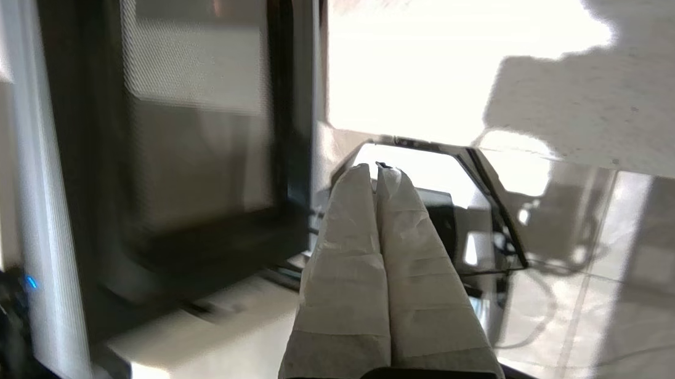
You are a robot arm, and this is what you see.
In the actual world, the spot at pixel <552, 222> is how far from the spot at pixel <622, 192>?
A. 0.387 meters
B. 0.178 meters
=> B
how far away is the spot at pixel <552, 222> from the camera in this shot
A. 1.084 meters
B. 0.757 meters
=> A
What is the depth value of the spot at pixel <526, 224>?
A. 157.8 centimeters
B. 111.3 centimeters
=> B
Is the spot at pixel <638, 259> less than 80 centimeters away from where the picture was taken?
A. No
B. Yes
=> A
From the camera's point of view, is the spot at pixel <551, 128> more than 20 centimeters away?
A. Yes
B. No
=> A
